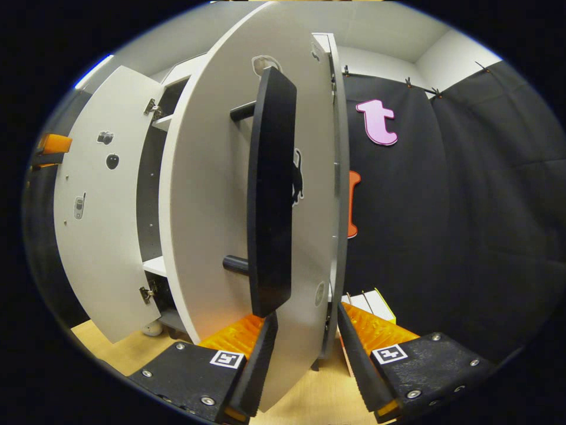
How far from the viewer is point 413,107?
58.9cm

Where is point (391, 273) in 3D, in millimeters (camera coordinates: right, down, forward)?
(430, 279, 624)

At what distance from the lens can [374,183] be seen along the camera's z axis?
0.65 metres

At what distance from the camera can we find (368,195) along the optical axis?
2.139ft

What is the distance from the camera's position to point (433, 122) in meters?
0.57

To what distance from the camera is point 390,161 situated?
2.064 ft

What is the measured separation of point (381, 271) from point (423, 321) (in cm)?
43.8

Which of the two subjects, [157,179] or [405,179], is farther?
[405,179]

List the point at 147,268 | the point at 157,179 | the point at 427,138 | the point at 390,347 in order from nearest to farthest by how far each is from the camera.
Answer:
the point at 390,347
the point at 147,268
the point at 157,179
the point at 427,138

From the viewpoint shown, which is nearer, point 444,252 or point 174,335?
point 174,335

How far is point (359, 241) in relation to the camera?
660mm

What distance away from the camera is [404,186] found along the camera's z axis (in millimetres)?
616

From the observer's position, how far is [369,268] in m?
0.65

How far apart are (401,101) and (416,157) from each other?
13.54 inches

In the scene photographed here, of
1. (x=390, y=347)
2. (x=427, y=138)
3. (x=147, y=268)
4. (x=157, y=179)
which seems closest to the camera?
(x=390, y=347)

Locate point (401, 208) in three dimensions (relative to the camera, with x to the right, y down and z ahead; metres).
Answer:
(0.454, -0.020, 0.620)

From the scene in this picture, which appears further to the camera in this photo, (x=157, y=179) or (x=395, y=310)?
(x=395, y=310)

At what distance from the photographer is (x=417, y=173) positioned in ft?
1.97

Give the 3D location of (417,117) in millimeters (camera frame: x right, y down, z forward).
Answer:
(601, -512, 589)

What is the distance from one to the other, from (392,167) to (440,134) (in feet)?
1.22

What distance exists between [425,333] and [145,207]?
1.34 meters

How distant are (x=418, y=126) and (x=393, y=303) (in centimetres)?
90.2

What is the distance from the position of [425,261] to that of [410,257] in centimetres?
8.8
